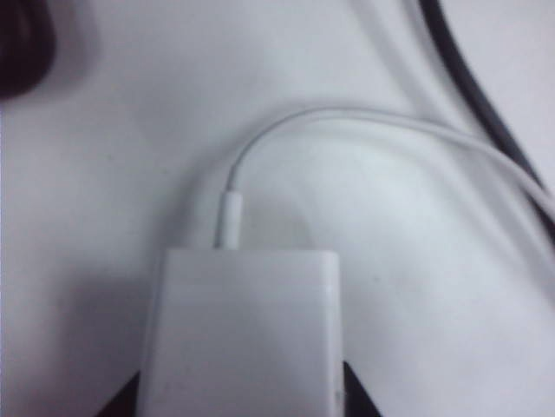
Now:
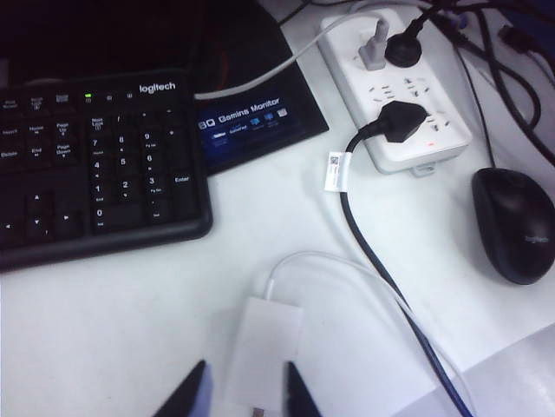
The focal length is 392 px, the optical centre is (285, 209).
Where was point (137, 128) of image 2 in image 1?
out of view
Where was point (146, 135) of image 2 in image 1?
out of view
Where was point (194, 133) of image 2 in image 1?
out of view
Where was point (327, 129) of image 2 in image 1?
out of view
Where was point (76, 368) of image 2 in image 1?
out of view
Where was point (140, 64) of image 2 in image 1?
out of view
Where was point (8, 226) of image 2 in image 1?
out of view
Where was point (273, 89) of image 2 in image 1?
out of view
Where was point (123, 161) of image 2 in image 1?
out of view
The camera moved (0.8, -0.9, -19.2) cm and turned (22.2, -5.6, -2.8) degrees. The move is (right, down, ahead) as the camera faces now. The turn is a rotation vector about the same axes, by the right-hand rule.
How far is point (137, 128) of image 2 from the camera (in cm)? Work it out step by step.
In image 1: out of view, so can't triangulate
Depth ≈ 31.6 cm
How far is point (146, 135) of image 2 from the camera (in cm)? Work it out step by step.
In image 1: out of view, so can't triangulate
Depth ≈ 31.4 cm
